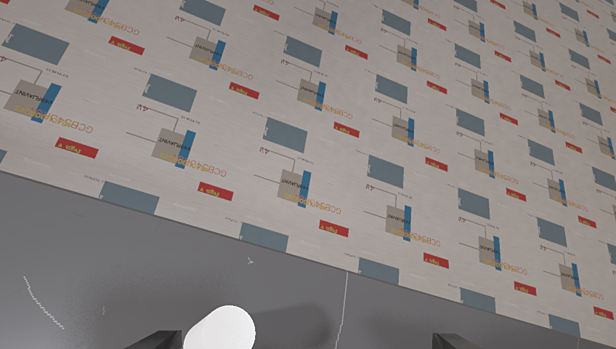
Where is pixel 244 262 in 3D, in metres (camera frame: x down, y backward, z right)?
(0.048, -0.248, -0.035)

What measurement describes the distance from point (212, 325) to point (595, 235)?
151.4cm

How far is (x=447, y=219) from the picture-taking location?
3.854ft

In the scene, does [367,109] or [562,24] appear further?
[562,24]

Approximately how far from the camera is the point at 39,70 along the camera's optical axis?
0.914 m

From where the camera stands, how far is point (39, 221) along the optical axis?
216mm

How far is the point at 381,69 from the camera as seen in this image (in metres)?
1.318

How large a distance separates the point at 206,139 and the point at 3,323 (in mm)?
819

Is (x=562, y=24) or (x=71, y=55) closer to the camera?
(x=71, y=55)

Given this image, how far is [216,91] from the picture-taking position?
1.059 metres

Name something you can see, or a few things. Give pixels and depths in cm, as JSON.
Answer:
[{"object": "cylinder", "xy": [222, 330], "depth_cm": 18.4}]

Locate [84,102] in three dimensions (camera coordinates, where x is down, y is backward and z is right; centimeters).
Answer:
(-14.6, -92.2, -45.7)

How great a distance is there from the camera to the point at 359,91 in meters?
1.245

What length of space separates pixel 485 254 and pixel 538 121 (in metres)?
0.606

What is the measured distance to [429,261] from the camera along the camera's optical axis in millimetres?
1095

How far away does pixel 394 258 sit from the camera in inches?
41.65

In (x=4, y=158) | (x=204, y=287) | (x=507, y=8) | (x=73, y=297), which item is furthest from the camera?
(x=507, y=8)

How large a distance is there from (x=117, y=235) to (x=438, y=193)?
1.069m
